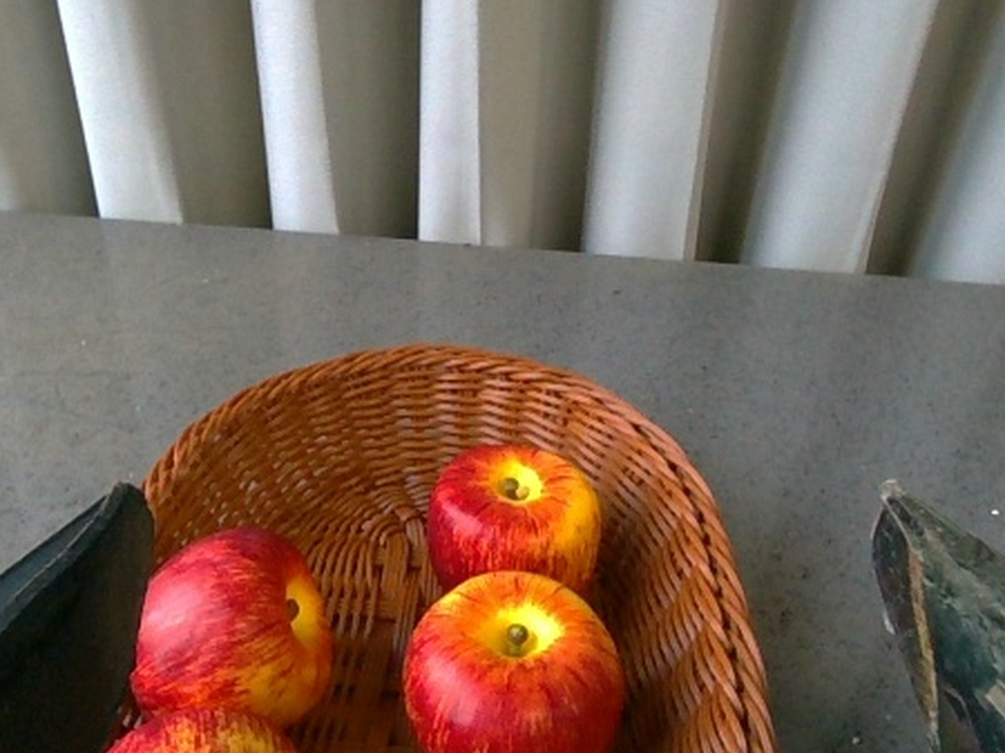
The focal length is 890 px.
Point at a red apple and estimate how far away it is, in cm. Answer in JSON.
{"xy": [510, 506], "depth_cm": 33.4}
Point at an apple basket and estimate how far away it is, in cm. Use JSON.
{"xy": [331, 450], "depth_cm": 43.5}
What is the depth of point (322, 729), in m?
0.325
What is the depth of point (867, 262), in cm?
68.7
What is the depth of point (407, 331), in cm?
59.3
